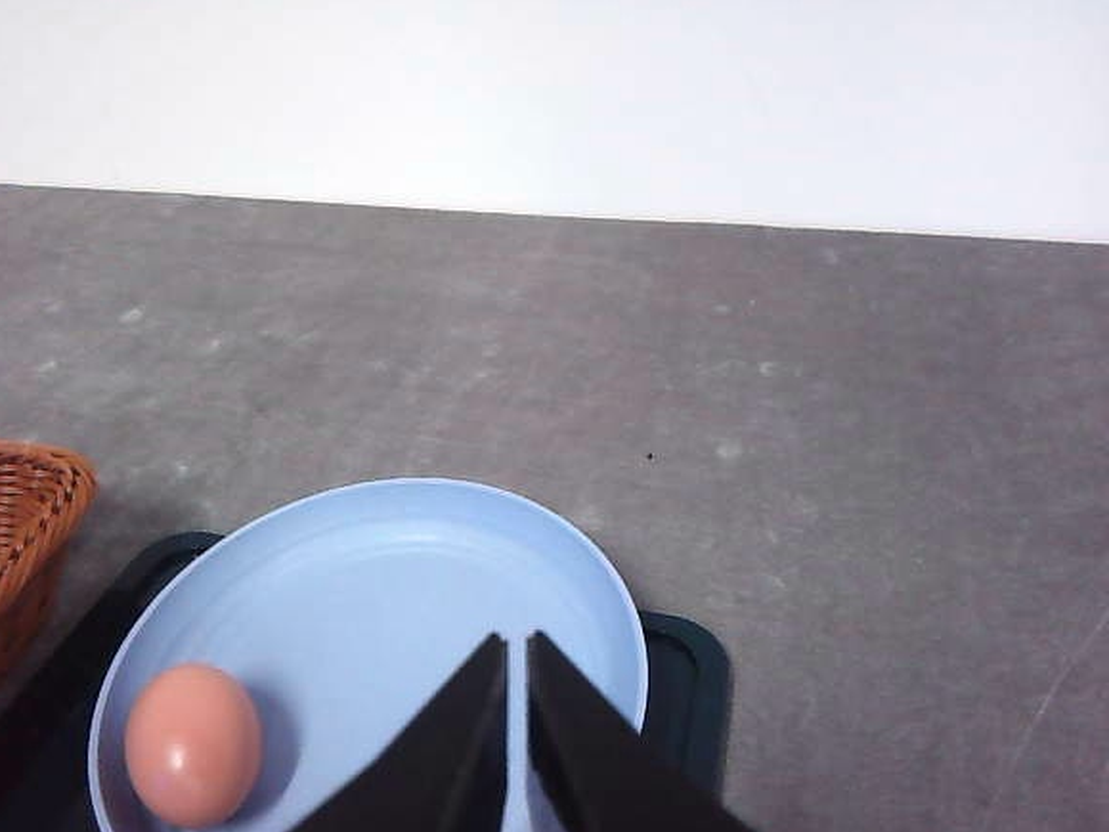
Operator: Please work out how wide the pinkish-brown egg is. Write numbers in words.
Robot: four centimetres
